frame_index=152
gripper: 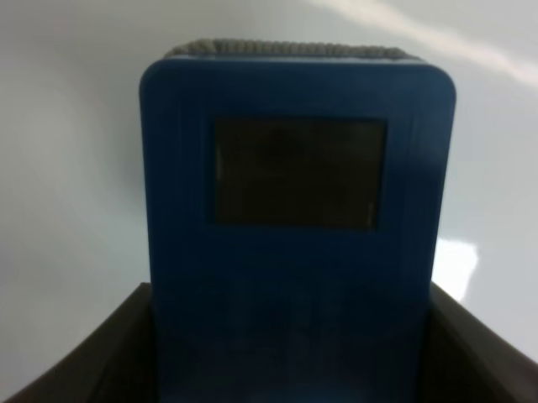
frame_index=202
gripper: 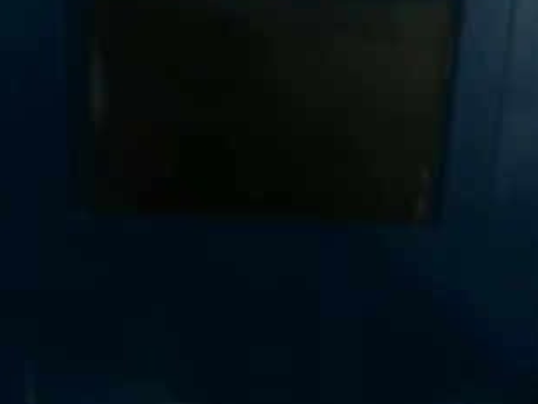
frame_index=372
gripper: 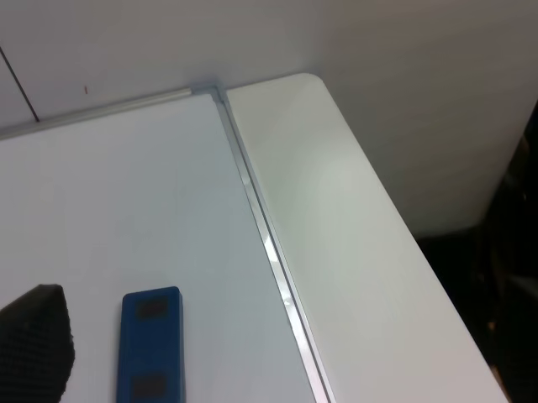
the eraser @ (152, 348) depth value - 45.3 cm
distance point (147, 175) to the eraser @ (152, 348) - 23.9 cm
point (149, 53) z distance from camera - 67.5 cm
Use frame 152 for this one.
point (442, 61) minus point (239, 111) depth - 10.4 cm
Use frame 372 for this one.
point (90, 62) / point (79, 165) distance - 13.7 cm
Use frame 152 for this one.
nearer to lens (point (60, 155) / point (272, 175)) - point (272, 175)
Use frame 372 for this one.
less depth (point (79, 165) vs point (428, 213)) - point (79, 165)
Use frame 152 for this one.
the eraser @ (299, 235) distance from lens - 9.2 cm
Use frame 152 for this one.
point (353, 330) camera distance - 9.8 cm
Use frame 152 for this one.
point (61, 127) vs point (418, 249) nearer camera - point (418, 249)
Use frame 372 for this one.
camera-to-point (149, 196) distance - 59.9 cm
